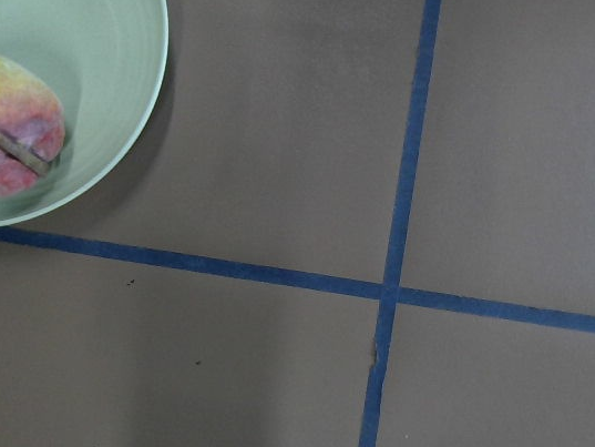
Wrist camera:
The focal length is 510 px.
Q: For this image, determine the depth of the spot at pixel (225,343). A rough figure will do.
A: 0.32 m
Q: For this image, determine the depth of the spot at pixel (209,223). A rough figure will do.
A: 0.32 m
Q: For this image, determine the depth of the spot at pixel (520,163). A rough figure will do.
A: 0.32 m
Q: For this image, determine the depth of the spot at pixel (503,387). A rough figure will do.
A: 0.31 m
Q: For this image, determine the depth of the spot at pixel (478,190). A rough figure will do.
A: 0.32 m
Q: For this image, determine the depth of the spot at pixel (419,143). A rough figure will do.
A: 0.32 m
